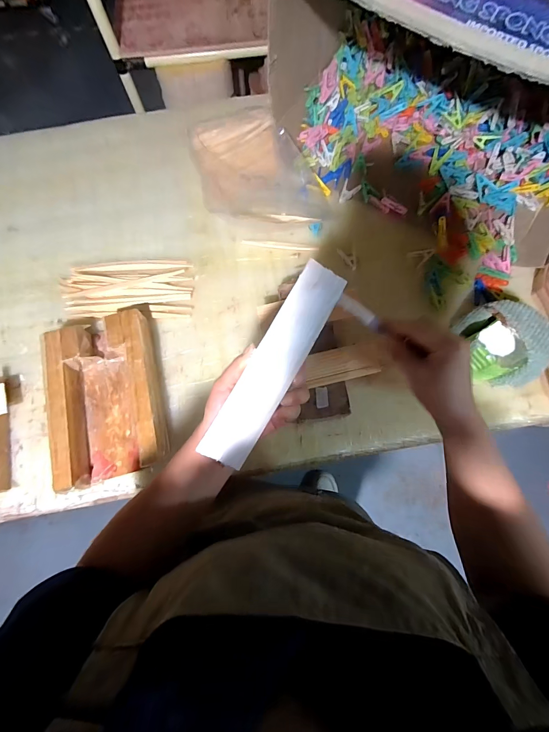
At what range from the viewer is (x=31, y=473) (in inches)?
22.27

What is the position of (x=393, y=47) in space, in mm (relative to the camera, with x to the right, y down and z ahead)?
(251, -675, 687)

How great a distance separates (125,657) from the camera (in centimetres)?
18.8

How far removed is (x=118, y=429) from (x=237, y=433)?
32.5cm

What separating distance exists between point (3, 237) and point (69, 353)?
336 mm

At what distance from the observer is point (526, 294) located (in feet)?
2.089

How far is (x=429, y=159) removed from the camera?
701 mm

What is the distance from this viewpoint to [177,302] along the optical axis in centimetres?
63.5

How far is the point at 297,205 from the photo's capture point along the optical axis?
686 mm

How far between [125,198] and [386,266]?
60.0 cm

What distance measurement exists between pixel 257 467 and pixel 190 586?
12.40 inches

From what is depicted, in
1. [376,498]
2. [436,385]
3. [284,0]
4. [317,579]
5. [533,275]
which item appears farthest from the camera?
[376,498]

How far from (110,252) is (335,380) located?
0.544 metres

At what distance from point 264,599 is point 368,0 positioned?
67.1 centimetres

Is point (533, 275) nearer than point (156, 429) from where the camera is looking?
No

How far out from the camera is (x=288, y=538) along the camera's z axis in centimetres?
27.1

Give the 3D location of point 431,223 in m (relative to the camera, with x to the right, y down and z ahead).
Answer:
(0.320, -0.291, 0.665)

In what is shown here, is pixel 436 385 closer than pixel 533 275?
Yes

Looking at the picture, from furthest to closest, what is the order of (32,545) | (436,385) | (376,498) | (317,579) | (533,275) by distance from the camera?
1. (32,545)
2. (376,498)
3. (533,275)
4. (436,385)
5. (317,579)

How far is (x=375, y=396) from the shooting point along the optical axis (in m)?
0.578

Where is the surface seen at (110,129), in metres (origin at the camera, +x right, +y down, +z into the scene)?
(-0.397, -0.572, 0.786)

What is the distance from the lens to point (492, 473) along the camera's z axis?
326mm

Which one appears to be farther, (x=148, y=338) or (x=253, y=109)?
(x=253, y=109)
